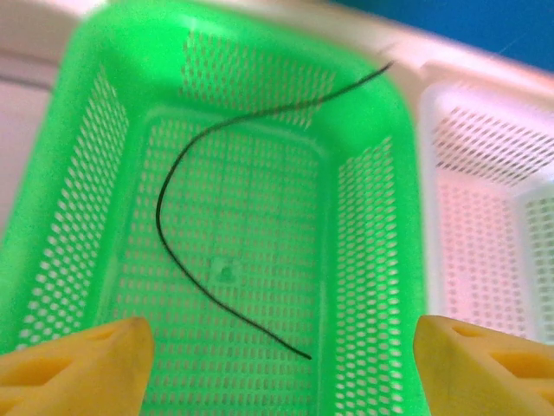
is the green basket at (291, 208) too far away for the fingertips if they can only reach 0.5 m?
No

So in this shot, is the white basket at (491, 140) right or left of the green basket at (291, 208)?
Right

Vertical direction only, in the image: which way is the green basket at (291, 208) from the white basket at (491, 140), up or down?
Down

